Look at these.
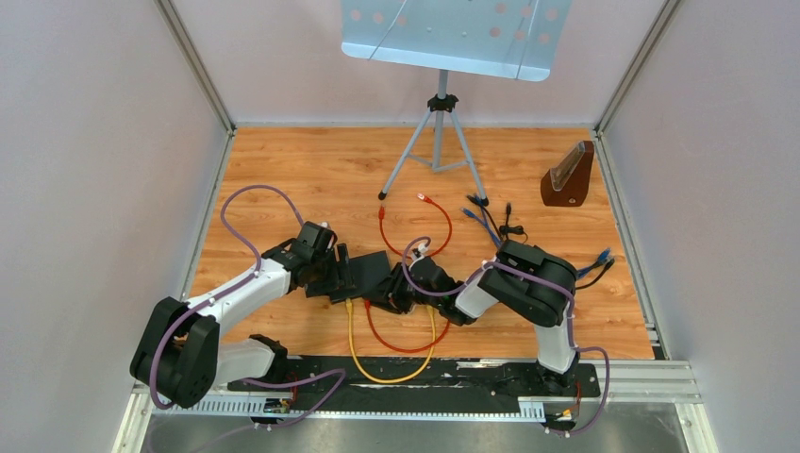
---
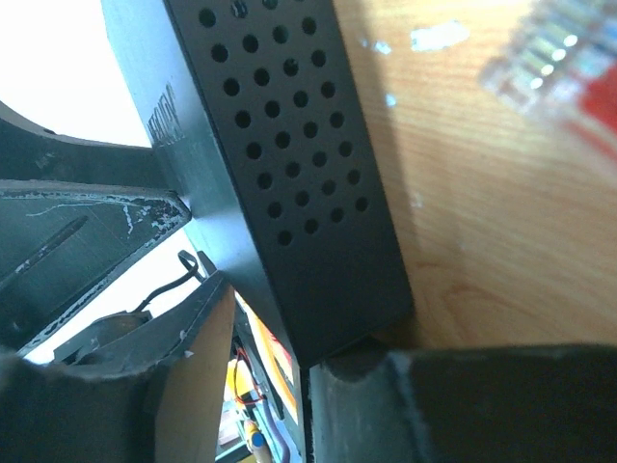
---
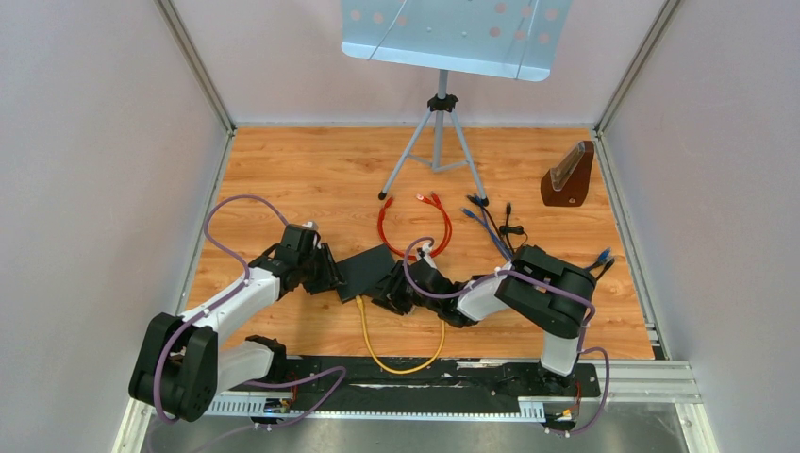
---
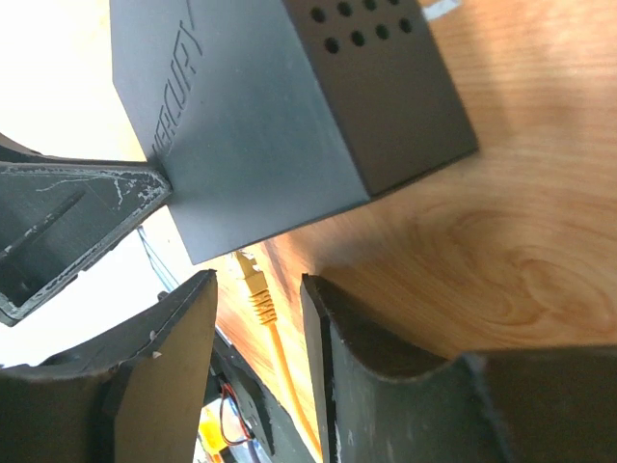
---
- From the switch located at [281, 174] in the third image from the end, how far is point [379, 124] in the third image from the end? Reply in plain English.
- Straight line: 1.8 centimeters.
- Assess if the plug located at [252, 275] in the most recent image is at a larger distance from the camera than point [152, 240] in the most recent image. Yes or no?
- No
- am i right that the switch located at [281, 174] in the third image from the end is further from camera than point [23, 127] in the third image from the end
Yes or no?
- No
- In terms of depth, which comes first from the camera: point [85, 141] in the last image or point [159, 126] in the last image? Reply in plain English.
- The nearer one is point [159, 126] in the last image.
